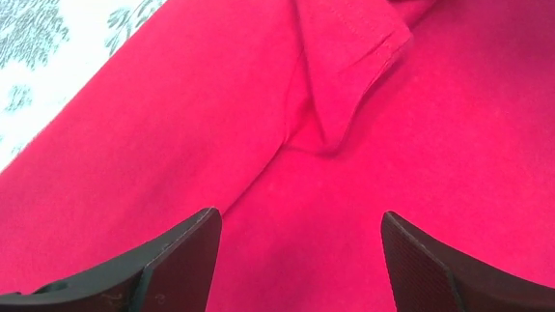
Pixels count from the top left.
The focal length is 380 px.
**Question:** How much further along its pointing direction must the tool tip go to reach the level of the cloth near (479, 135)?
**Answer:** I'd say 7.1 centimetres.

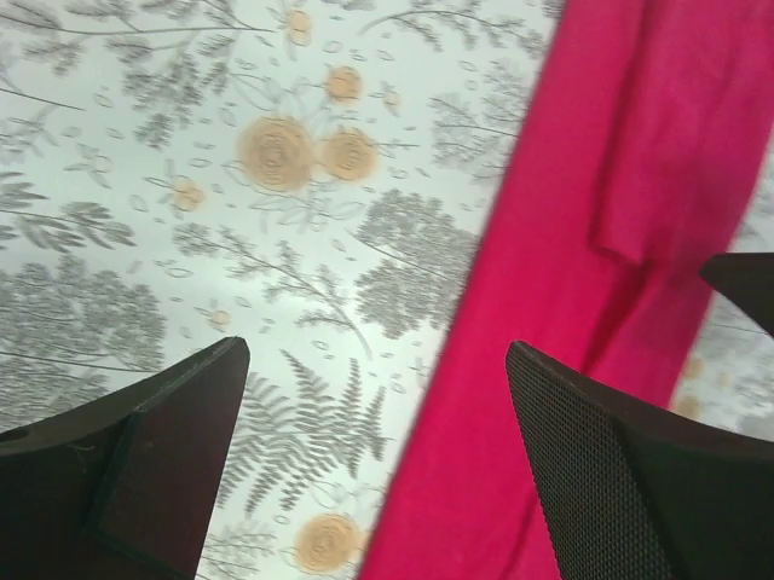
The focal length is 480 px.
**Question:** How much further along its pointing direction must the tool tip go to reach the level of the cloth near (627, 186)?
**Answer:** I'd say 19.5 centimetres.

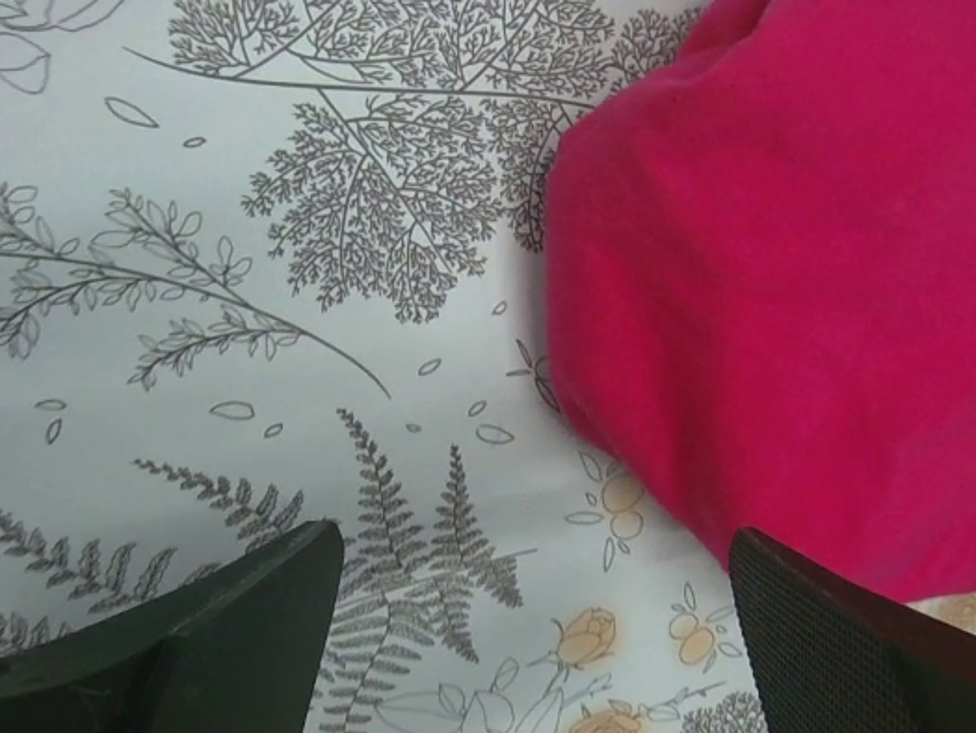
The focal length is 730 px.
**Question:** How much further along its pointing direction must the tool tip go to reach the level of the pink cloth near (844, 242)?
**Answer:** I'd say 4.4 centimetres.

